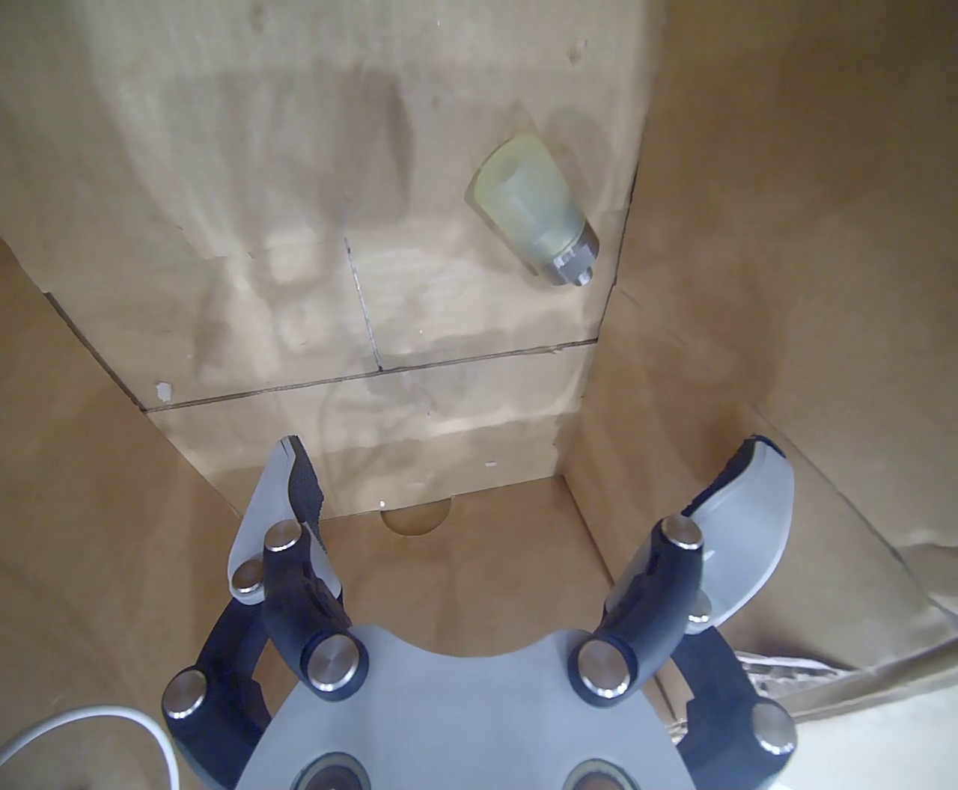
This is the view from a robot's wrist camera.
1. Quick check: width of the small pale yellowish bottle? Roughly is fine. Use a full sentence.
The span of the small pale yellowish bottle from edge to edge is 0.03 meters.
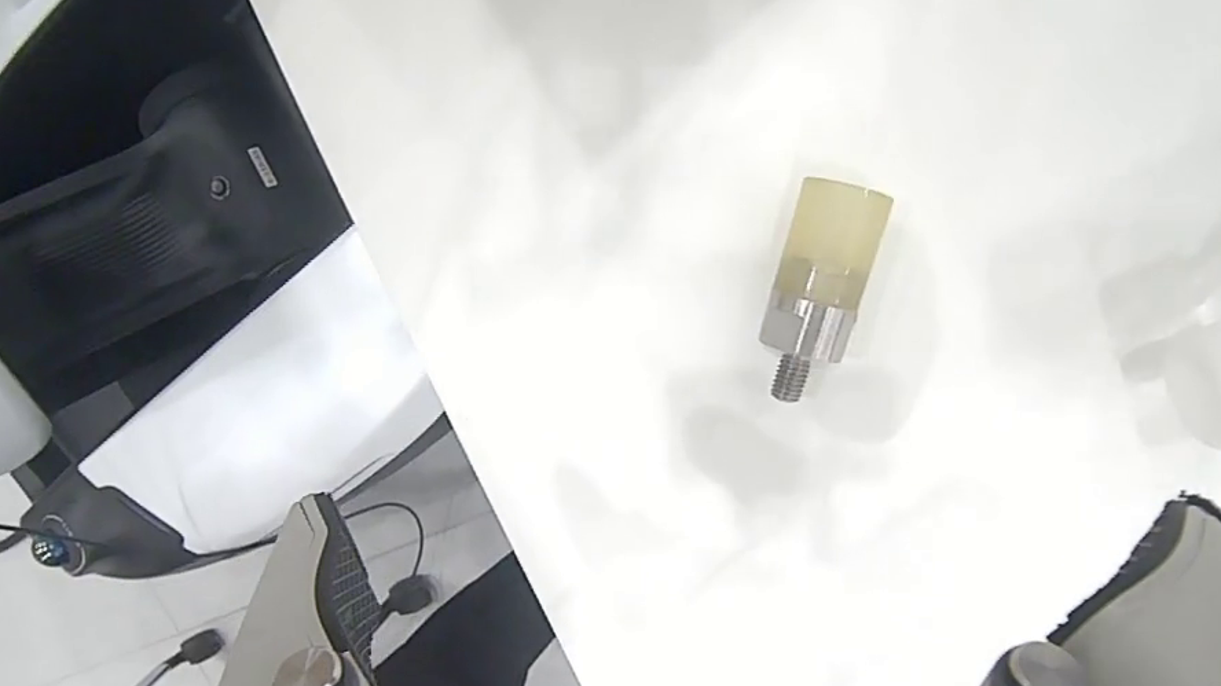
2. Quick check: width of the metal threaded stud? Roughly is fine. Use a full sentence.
The span of the metal threaded stud from edge to edge is 0.03 meters.
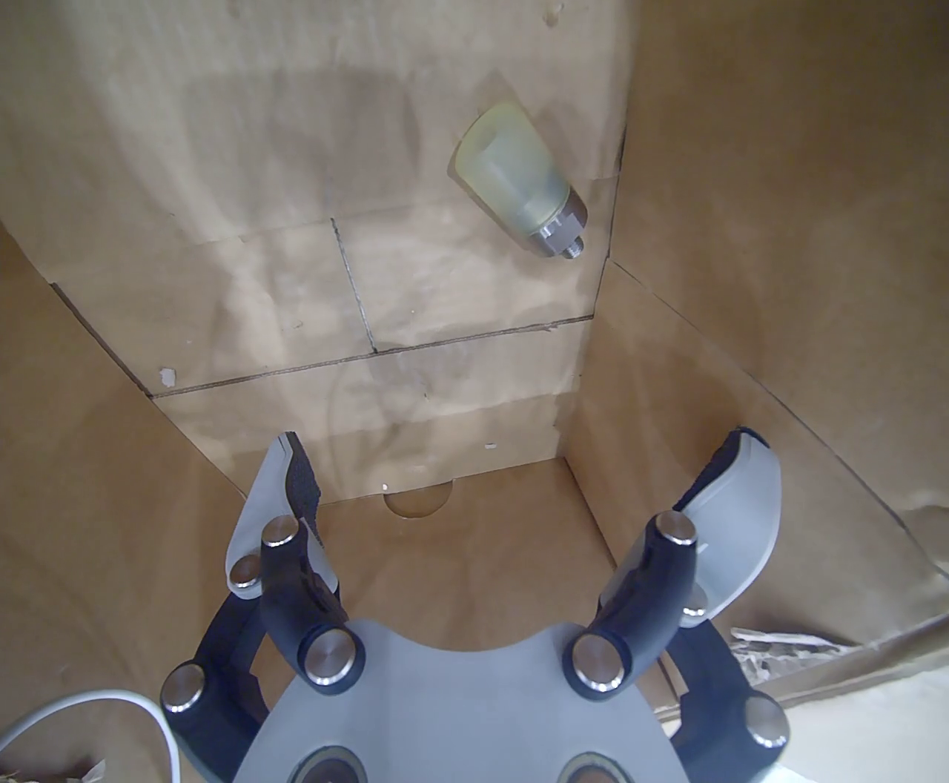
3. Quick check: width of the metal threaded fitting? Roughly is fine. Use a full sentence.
The span of the metal threaded fitting from edge to edge is 0.03 meters.
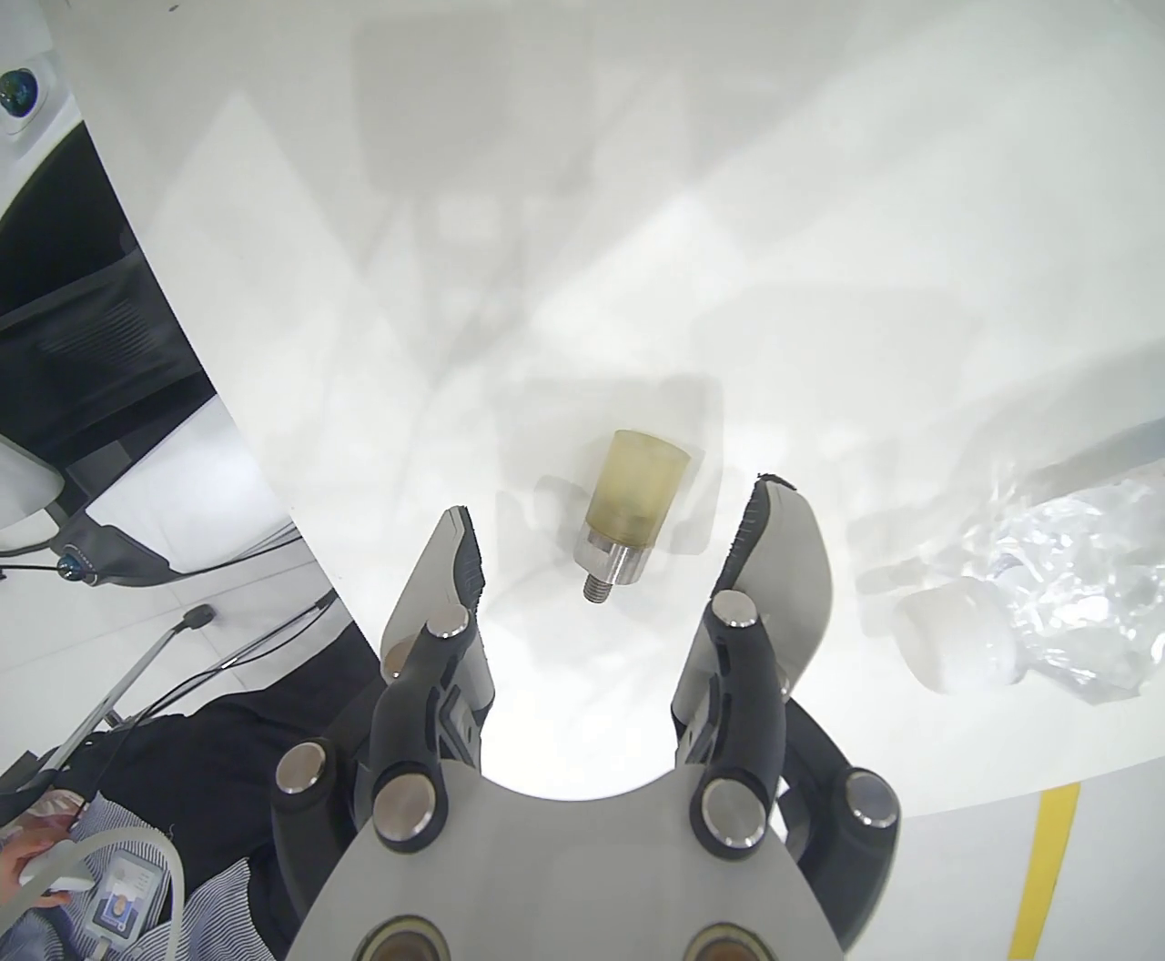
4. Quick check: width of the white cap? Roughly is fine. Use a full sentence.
The span of the white cap from edge to edge is 0.03 meters.
